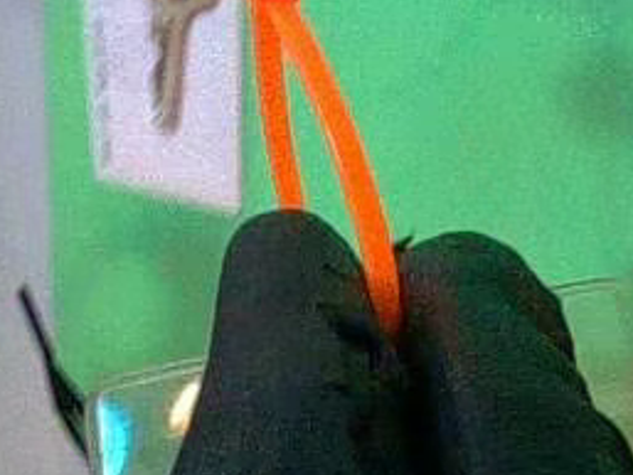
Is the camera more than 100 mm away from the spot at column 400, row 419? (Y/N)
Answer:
N
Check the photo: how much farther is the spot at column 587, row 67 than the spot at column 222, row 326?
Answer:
around 125 mm
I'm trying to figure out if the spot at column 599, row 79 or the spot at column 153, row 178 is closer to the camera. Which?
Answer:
the spot at column 599, row 79
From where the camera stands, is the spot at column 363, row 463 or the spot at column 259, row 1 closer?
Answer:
the spot at column 363, row 463
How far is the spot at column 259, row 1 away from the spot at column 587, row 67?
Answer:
around 103 mm
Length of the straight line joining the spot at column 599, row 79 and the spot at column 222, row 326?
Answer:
around 145 mm
